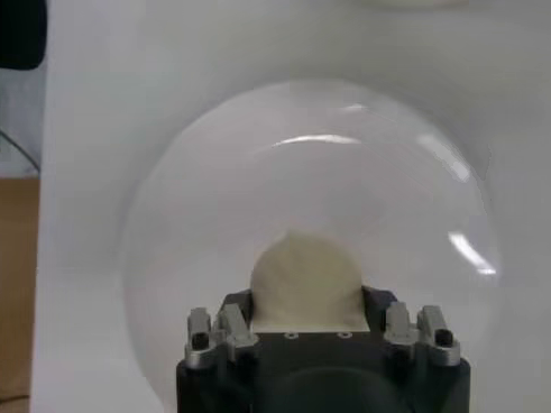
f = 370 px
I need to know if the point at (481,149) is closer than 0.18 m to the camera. No
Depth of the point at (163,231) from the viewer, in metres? 0.296 m
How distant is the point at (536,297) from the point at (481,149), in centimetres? 15.5 cm
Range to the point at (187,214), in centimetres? 30.0 cm
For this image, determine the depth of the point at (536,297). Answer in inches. 13.6 in
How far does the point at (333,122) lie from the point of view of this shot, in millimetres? 305 mm
